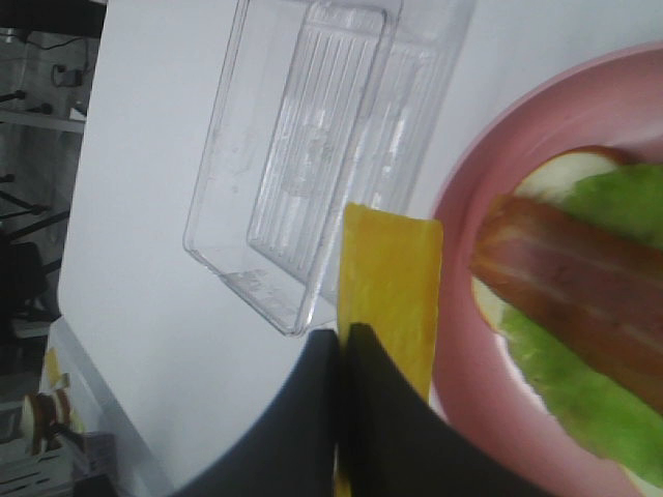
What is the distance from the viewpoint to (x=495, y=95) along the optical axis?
0.264 metres

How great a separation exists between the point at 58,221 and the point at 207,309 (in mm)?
2687

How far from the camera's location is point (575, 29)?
0.784 feet

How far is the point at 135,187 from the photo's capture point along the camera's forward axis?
0.541 m

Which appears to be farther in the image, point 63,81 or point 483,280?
point 63,81

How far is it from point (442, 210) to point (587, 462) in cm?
12.2

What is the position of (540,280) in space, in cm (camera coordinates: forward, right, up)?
(20.6, 8.2, -2.0)

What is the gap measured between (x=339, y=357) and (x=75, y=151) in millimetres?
3161

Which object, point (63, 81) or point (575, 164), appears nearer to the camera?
point (575, 164)

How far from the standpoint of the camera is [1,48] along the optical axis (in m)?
3.415

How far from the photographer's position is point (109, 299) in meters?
0.581

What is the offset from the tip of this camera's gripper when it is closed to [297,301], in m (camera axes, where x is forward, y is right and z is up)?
(0.209, -0.022, -0.015)

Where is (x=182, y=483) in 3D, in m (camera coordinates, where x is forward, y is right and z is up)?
(0.459, -0.131, -0.222)

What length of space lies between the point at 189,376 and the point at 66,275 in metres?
0.314

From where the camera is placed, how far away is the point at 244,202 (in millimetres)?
394

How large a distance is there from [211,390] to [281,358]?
97mm

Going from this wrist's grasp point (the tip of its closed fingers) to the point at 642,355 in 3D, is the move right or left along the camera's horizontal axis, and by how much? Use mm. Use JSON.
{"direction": "right", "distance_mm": 109}

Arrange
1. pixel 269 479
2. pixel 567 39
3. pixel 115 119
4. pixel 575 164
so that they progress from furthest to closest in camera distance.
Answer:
pixel 115 119 → pixel 567 39 → pixel 575 164 → pixel 269 479

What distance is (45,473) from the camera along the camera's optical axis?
3.877 ft

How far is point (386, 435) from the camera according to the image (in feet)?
0.246

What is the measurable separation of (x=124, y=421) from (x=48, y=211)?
2.477 meters

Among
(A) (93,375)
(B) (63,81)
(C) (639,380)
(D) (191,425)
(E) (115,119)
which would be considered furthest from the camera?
(B) (63,81)

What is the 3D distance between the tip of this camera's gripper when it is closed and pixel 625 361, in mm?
126

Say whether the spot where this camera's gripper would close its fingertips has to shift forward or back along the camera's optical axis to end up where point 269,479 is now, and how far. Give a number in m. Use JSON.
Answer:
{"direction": "back", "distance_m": 0.057}

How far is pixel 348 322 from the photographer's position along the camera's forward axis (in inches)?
4.68

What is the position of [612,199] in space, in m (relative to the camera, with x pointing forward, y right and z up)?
(0.197, 0.106, 0.012)

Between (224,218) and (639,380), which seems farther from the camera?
(224,218)
